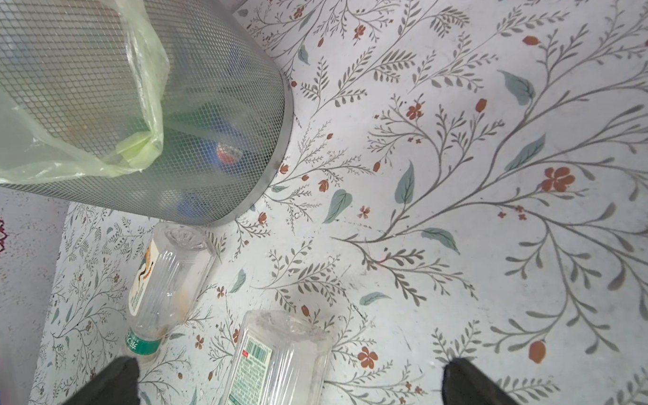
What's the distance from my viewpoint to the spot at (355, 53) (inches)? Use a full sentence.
Relative to the camera, the spot at (355, 53) sits at a depth of 12.5 inches.
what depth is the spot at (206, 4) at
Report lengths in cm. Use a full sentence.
The spot at (206, 4) is at a depth of 25.2 centimeters.
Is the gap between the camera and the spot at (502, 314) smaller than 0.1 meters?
no
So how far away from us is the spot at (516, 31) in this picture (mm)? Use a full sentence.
Measured from the camera, the spot at (516, 31) is 242 millimeters away.
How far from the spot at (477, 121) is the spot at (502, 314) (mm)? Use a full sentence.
Taking depth into account, the spot at (502, 314) and the spot at (477, 121) are 123 millimeters apart.
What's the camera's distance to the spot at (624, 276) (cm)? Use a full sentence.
Relative to the camera, the spot at (624, 276) sits at a depth of 18.1 centimeters.
